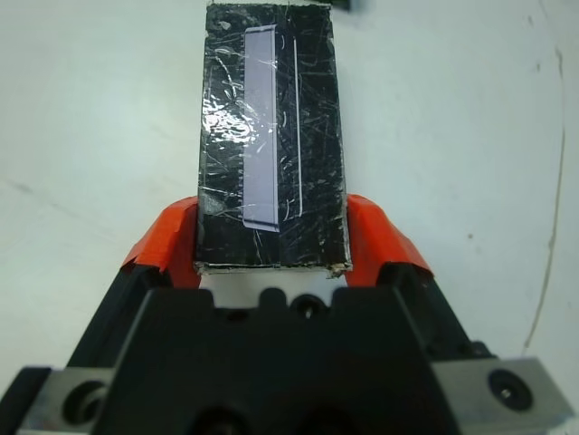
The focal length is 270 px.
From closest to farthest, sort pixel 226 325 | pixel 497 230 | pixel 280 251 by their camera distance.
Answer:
pixel 226 325 < pixel 280 251 < pixel 497 230

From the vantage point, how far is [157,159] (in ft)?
0.444

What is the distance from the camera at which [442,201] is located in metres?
0.154

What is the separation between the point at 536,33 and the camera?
0.655ft

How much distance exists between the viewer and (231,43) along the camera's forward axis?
11.8 centimetres

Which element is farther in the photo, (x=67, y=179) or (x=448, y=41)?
(x=448, y=41)

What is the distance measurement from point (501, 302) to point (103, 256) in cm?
20.6

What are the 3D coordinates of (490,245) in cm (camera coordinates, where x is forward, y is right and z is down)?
(15.3, 12.3, 1.0)

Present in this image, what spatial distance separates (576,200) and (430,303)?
0.611 ft

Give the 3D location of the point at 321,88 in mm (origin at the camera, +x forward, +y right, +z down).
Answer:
(115, 21, -59)

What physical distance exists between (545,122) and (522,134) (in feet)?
0.085

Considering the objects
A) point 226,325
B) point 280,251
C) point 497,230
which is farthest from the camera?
point 497,230

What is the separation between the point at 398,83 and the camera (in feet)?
0.542

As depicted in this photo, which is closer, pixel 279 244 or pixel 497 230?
pixel 279 244

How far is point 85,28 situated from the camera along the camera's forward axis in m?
0.139

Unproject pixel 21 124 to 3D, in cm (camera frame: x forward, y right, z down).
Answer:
(12.8, -12.1, -5.0)

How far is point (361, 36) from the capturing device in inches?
6.59

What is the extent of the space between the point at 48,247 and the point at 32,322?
1.30 inches

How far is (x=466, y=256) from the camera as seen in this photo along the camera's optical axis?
149 mm

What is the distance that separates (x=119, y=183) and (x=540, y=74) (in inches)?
11.31

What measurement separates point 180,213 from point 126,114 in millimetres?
76

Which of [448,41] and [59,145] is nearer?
[59,145]

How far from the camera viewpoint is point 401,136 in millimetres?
158
